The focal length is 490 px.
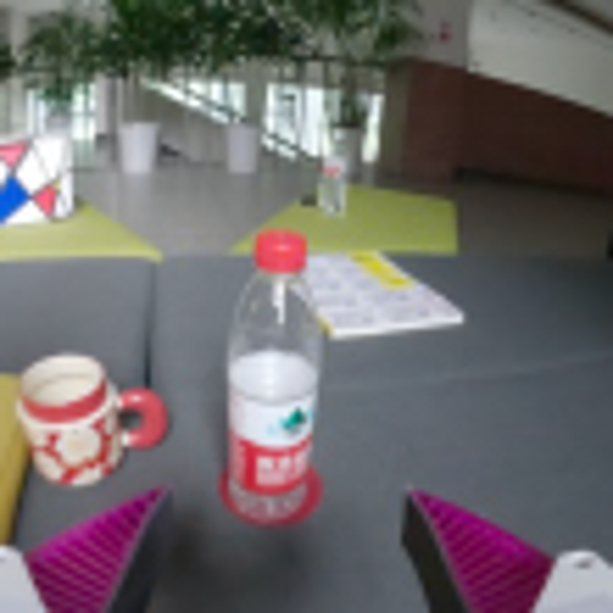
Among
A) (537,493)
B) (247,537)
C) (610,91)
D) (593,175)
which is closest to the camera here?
(247,537)

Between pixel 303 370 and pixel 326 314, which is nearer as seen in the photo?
pixel 303 370

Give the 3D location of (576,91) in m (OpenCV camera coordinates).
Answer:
(5.334, -4.203, 7.789)

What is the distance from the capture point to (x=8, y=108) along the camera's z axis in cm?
588.5

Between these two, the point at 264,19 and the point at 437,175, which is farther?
the point at 437,175

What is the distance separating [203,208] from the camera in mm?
2974

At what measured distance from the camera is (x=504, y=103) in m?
4.694

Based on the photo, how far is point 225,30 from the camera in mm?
3450

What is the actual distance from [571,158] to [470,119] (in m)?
1.671

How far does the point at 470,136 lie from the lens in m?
4.792

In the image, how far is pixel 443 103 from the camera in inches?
171.33

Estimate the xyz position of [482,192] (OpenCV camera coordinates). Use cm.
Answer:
(174.4, -113.2, 452.9)

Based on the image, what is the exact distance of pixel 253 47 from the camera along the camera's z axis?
11.819 feet

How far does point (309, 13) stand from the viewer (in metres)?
3.567

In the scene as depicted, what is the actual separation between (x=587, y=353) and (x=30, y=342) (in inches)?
33.32

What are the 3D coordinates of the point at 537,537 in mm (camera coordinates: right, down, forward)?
(209, 206, 365)

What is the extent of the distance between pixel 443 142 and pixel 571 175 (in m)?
2.156

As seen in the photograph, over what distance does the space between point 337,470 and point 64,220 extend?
99.1 centimetres

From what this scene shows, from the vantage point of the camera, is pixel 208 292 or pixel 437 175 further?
pixel 437 175

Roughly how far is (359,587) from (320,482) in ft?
0.390

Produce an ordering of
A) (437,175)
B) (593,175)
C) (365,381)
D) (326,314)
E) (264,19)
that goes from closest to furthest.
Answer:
(365,381) < (326,314) < (264,19) < (437,175) < (593,175)

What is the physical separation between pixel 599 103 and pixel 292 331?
9.970 meters

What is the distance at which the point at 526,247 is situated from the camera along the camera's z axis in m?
2.910
